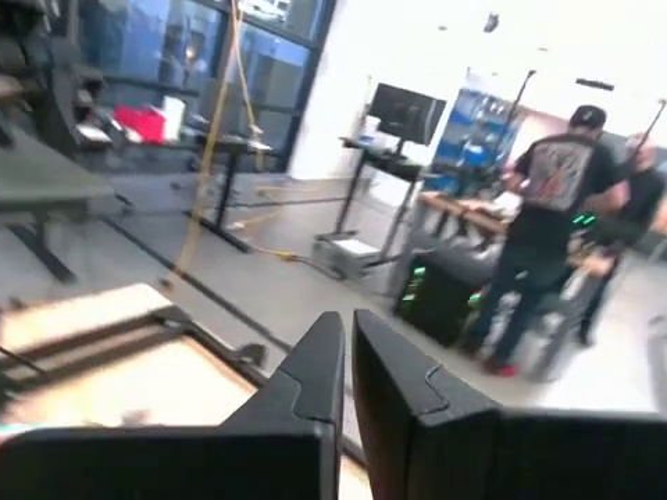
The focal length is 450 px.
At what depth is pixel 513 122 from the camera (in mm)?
3673

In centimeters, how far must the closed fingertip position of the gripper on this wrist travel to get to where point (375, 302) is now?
322.3

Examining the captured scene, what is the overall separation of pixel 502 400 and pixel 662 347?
241.5 centimetres

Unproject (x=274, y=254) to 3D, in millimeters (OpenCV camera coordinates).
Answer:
(-466, 37, 3508)

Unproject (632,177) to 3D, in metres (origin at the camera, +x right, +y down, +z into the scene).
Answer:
(1.928, -0.472, 3.036)

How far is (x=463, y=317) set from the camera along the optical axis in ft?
9.58

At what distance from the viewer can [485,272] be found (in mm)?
2958

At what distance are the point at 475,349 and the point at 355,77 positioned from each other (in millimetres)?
3622

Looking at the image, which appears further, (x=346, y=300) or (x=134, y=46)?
(x=134, y=46)

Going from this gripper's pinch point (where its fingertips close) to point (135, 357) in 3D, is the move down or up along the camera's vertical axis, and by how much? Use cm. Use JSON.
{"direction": "down", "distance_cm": 15.7}

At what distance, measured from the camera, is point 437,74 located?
4.75 m

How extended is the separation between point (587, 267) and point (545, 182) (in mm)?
554

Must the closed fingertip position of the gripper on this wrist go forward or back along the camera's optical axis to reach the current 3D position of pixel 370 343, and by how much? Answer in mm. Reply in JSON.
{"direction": "back", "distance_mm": 26}

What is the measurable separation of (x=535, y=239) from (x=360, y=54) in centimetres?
344.7

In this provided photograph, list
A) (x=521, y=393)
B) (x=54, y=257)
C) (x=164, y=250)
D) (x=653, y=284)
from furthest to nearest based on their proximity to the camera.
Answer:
(x=653, y=284), (x=164, y=250), (x=521, y=393), (x=54, y=257)

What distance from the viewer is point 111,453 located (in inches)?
1.33

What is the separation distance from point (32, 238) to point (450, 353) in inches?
102.55

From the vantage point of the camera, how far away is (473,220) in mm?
3029

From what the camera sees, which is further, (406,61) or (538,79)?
(406,61)

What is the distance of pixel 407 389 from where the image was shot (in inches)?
2.64

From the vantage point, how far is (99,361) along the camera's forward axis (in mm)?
663

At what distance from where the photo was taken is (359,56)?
17.199 feet

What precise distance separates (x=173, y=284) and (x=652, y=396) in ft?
10.53

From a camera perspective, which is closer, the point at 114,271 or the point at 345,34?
the point at 114,271

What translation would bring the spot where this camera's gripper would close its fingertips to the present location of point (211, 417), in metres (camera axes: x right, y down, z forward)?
(-0.181, 0.228, 0.540)

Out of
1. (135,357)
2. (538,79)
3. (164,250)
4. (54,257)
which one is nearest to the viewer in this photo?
(135,357)

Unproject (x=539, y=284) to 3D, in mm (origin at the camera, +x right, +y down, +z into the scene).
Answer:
(1199, 199, 2718)
